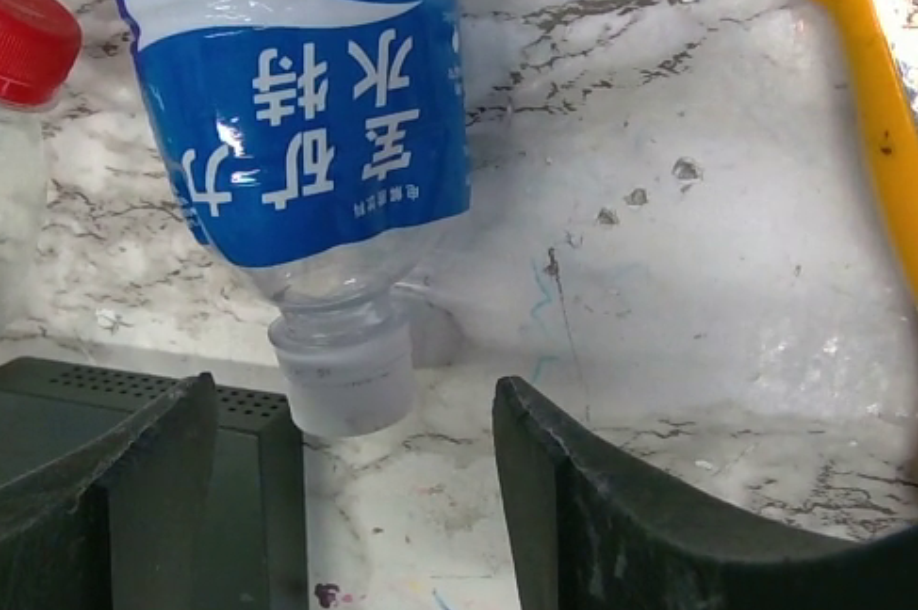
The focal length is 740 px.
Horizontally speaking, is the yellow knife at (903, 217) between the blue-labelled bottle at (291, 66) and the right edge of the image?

yes

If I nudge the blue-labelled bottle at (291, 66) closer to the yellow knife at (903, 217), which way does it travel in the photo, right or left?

right

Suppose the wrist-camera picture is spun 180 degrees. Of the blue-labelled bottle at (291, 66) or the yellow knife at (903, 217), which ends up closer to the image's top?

the yellow knife

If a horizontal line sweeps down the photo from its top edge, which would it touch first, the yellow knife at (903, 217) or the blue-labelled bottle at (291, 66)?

the blue-labelled bottle

